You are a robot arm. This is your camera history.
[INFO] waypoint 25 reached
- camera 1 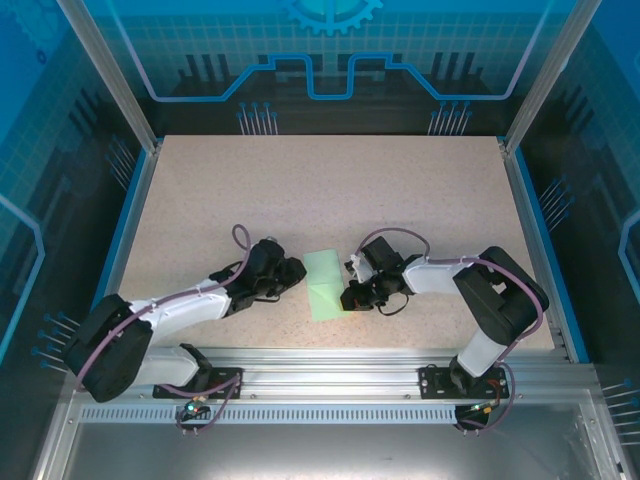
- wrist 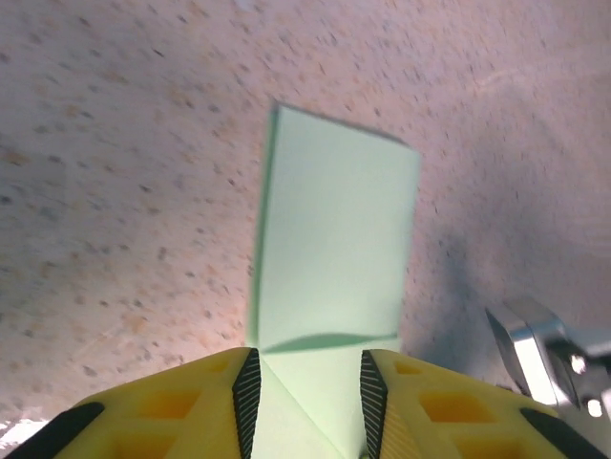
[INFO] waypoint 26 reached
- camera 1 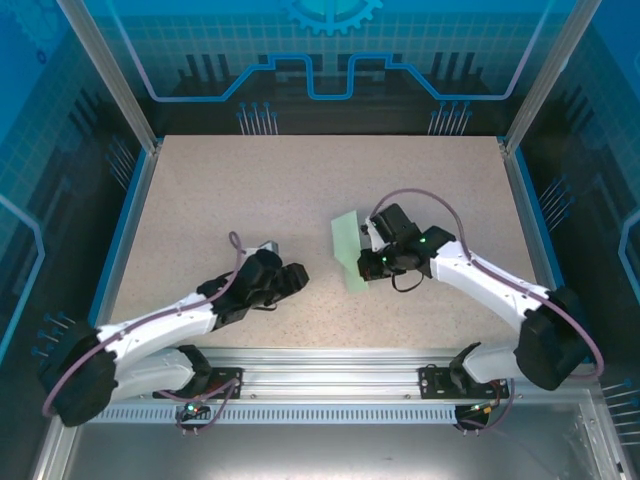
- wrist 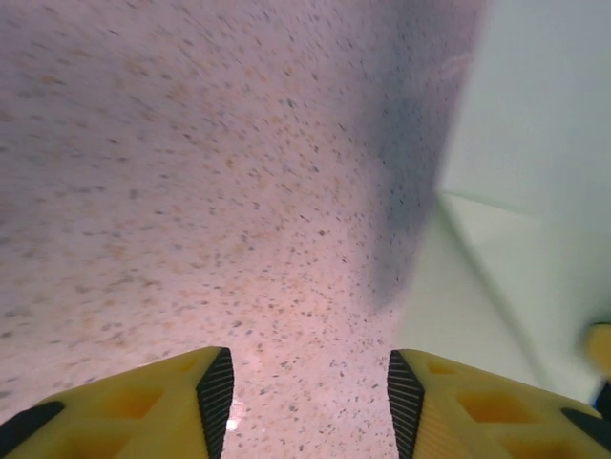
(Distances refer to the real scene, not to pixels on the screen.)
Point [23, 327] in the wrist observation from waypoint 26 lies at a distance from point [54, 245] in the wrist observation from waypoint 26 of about 3 cm.
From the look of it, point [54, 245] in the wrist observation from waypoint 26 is 14 cm from the camera.
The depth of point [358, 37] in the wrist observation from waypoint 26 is 24 cm.
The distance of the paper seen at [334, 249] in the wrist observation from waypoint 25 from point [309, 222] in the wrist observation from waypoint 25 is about 2 cm.
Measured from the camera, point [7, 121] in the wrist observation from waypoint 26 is 13 cm away.
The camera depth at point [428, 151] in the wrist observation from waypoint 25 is 21 cm.
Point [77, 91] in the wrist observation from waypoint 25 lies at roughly 11 cm from the camera.
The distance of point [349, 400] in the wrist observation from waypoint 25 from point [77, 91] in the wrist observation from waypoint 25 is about 18 cm.
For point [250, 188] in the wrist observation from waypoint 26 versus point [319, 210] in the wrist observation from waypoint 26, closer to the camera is point [250, 188] in the wrist observation from waypoint 26.
